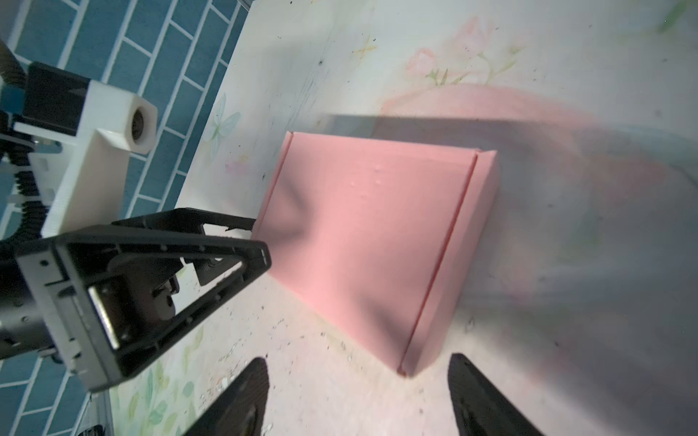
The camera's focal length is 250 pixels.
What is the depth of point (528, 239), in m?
0.13
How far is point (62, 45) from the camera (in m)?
0.34
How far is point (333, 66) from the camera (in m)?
0.26
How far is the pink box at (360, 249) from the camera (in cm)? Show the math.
Actual span ~ 10.3 cm
Edges: (334, 324), (398, 142)
Span in the image = sqrt((398 - 334)**2 + (324 - 142)**2) = 193 px
Depth = focal length * actual span / span in the image = 250 * 10.3 / 193 = 13.3 cm
